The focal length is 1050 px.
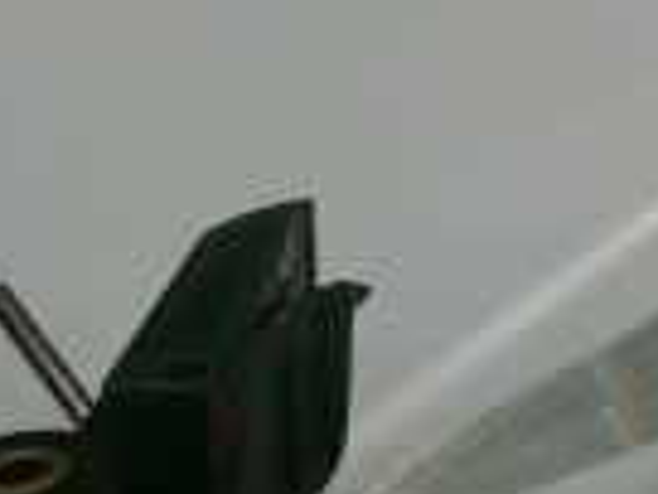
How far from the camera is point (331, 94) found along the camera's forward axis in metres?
0.31

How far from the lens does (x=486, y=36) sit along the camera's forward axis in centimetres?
33.0

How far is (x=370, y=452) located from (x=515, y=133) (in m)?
0.11

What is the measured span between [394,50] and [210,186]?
0.257 feet

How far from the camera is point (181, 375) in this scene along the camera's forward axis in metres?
0.08

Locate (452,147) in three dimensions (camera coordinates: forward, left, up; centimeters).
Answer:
(29.6, -3.6, 2.8)

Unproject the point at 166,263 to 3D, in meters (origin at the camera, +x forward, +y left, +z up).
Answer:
(0.265, 0.039, -0.004)

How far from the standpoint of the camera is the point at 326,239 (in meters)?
0.27

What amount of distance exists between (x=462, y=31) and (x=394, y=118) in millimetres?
48

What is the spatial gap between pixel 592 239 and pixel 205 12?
140 mm

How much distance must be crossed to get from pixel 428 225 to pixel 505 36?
3.42 inches

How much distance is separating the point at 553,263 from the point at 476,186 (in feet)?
0.11

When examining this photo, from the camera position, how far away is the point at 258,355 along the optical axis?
87 millimetres

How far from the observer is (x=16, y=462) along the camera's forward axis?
0.07 m

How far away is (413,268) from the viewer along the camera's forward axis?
0.27 m

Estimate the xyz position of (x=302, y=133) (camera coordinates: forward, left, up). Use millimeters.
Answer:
(297, 6, 32)

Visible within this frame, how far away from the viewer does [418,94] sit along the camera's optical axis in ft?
1.02

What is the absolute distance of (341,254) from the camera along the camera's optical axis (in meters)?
0.27
